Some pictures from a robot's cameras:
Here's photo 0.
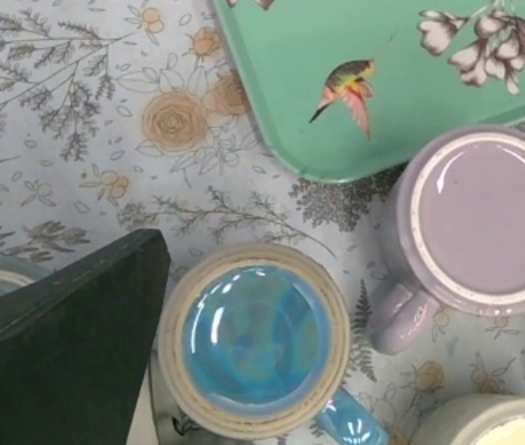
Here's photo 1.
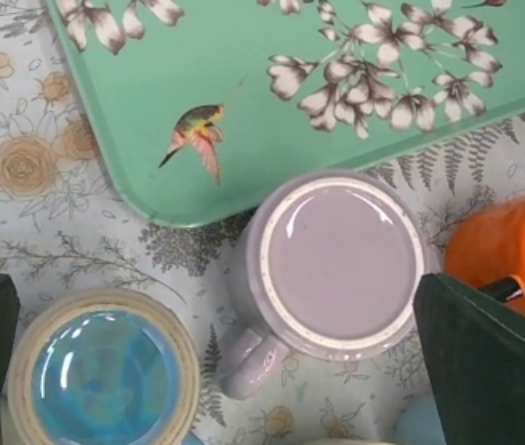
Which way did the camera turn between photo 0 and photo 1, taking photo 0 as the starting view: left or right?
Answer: right
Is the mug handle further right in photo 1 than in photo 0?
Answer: no
